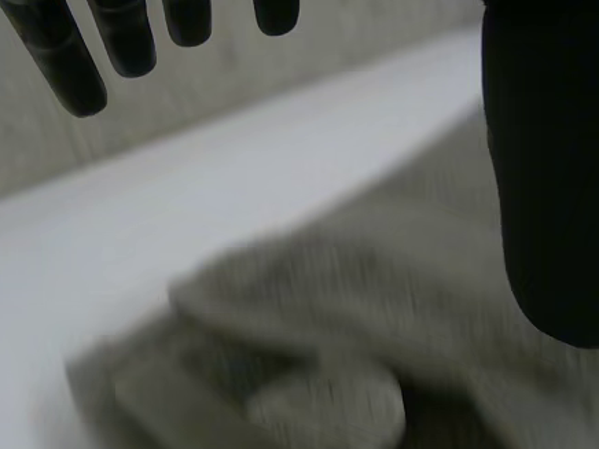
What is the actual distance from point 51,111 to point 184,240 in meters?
0.26

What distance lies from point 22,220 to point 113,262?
0.450ft

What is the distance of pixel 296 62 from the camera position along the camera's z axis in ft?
2.46

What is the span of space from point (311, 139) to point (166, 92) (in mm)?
193

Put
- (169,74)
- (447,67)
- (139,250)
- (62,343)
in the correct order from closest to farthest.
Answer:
(62,343) → (139,250) → (169,74) → (447,67)

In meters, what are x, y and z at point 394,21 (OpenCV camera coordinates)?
(0.147, -0.313, 0.833)

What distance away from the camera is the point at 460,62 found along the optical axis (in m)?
0.78

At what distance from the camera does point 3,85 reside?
1.834 ft

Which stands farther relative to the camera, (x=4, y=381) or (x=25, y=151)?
(x=25, y=151)

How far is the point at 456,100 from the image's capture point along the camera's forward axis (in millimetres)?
648

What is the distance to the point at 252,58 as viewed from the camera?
28.03 inches

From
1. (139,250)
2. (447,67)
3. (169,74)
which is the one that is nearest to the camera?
(139,250)

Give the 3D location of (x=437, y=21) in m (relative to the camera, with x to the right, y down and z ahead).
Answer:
(0.225, -0.332, 0.883)

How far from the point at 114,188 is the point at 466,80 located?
1.525 ft

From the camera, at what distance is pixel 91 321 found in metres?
0.39

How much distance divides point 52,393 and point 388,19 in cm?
70.7

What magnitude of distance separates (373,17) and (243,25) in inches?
8.68

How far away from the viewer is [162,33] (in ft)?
2.08

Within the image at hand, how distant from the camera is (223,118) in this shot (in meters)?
0.70

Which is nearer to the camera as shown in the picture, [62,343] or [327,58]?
[62,343]

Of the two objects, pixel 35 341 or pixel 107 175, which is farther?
pixel 107 175

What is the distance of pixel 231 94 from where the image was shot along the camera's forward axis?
2.317ft

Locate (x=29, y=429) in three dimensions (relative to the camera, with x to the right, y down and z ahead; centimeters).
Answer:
(-16.2, 12.3, 31.8)
